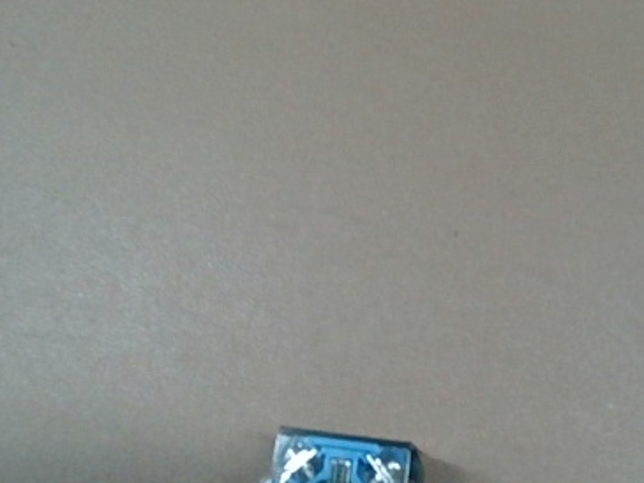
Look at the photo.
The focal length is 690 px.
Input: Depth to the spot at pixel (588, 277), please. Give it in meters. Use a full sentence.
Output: Looking through the camera, the spot at pixel (588, 277) is about 0.182 m away.
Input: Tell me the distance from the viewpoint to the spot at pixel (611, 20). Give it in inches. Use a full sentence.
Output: The z-distance from the camera to the spot at pixel (611, 20) is 8.0 in.
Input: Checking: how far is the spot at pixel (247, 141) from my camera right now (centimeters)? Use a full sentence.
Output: Seen from the camera, the spot at pixel (247, 141) lies at a depth of 22.0 cm.
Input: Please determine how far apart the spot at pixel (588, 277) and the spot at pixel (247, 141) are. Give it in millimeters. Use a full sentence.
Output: Going straight from the spot at pixel (588, 277) to the spot at pixel (247, 141) covers 111 mm.
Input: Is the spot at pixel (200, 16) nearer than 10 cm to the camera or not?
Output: no
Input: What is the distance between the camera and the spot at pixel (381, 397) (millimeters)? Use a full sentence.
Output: In this image, the depth of the spot at pixel (381, 397) is roughly 184 mm.
